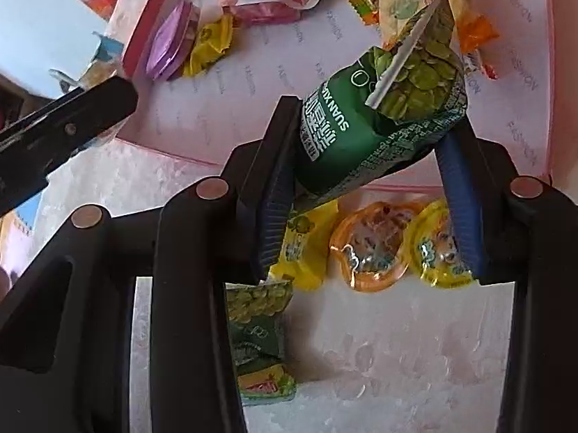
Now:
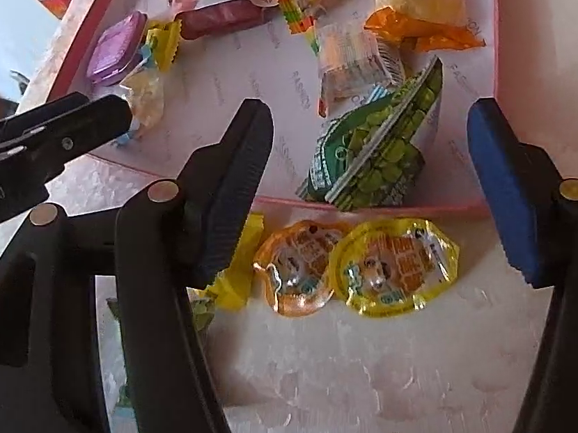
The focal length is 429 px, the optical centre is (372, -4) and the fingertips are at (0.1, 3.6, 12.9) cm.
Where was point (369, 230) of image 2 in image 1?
[439, 207]
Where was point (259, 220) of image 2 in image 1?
[333, 204]
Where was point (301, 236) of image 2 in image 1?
[375, 216]
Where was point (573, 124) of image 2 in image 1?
out of view
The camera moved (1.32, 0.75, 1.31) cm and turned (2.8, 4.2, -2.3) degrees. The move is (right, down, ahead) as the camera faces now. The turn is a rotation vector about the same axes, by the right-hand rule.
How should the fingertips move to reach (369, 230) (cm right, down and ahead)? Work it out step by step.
Match in image 1: (439, 207)
Lens distortion: too large to triangulate
Depth by eye ≈ 13.6 cm
Right of the camera ≈ -0.1 cm
Down from the camera ≈ 8.3 cm
Offset = (right, down, depth) - fingertips = (-0.1, 8.3, 13.6) - (0.1, 3.6, 12.9) = (-0.2, 4.7, 0.7) cm
Between the fingers? no
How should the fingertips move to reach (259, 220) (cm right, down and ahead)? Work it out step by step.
Match in image 1: (333, 204)
Lens distortion: too large to triangulate
Depth by eye ≈ 15.6 cm
Right of the camera ≈ -4.7 cm
Down from the camera ≈ 9.3 cm
Offset = (right, down, depth) - fingertips = (-4.7, 9.3, 15.6) - (0.1, 3.6, 12.9) = (-4.8, 5.7, 2.7) cm
Between the fingers? no
